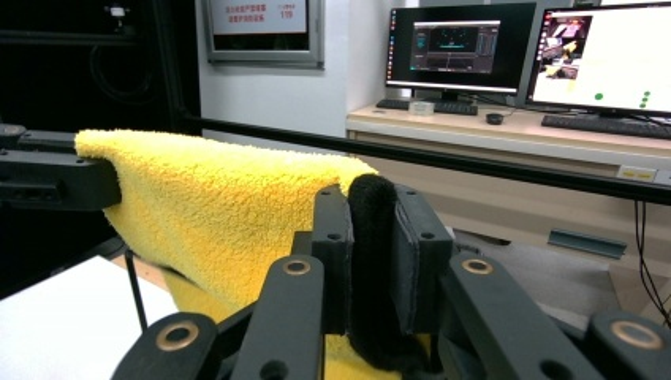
1. Estimate the real-world distance between the point at (548, 214) and the point at (361, 304). Measure in meters. Roughly is fine.
Around 1.3 m, point to point.
2. Can you tell how far the wall sign is from the camera? Measure in meters. Roughly is fine.
Around 1.5 m.
3. Point to any monitors.
(461, 48)
4. Kindly provide the distance between the point at (314, 91) and the point at (109, 62). Measure in meters. Roughly is fine.
My estimate is 0.8 m.
